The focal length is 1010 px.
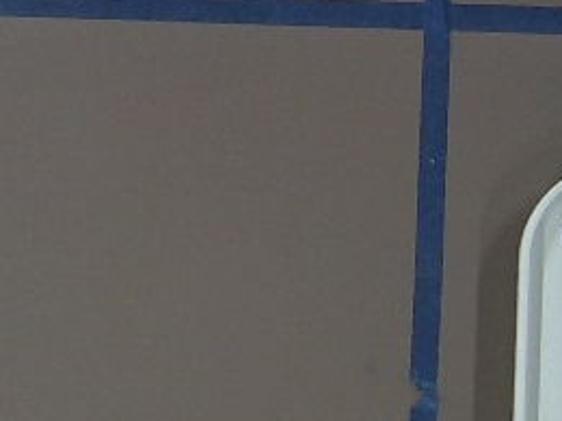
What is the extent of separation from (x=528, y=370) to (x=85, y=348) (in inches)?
6.24

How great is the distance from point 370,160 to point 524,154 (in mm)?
55

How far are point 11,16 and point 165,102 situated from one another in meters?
0.064

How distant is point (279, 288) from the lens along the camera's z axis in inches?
14.24

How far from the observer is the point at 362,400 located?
36.0 cm

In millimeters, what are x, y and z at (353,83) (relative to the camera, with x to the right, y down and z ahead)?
(26, -46, 366)

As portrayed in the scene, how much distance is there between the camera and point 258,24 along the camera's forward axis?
0.367 meters

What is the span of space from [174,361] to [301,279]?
0.180 feet

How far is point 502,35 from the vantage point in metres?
0.368

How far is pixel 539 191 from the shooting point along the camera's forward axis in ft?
1.199

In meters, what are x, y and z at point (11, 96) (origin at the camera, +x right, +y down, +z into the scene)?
(-0.097, -0.041, 0.364)

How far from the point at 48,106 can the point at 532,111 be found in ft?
0.571

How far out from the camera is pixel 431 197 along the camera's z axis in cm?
36.5

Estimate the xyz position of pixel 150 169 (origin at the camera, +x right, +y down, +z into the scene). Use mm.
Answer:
(-47, -15, 363)

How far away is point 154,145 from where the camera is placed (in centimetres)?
36.4

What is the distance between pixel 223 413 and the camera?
35.9 cm

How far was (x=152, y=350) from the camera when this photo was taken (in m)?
0.359

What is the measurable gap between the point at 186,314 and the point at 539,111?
14.6 cm
